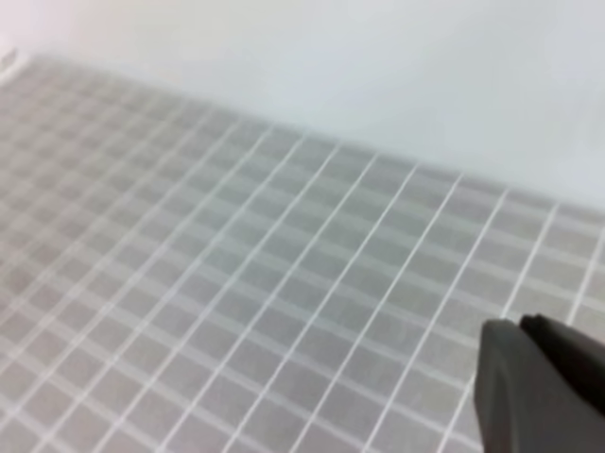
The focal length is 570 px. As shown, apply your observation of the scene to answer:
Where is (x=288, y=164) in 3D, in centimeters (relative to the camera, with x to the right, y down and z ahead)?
(-0.4, -8.8, 64.2)

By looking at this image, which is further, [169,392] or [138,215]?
[138,215]

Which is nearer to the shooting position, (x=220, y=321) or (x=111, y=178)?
(x=220, y=321)

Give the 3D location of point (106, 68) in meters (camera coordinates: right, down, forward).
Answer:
(-0.252, -0.238, 0.787)

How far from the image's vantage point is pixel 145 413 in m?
0.463

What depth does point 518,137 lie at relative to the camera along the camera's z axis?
1.778 feet

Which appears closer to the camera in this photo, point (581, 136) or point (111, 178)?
point (581, 136)

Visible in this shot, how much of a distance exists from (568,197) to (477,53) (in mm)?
178

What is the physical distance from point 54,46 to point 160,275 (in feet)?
1.469

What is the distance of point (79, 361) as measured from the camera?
51.1 centimetres

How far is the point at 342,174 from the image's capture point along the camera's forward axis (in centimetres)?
61.7

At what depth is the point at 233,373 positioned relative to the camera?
48.2 centimetres

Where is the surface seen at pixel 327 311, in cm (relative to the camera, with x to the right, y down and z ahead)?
(3.2, 6.1, 51.1)

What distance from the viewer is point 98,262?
0.587 m

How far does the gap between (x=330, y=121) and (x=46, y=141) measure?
372 mm

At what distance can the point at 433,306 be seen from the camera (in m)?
0.509

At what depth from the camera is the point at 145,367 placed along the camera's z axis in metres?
0.498

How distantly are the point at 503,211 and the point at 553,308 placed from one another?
11.2 centimetres

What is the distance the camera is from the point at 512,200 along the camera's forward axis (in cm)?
58.1

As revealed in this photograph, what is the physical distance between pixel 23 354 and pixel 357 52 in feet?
1.372

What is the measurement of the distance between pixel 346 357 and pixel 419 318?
0.075m
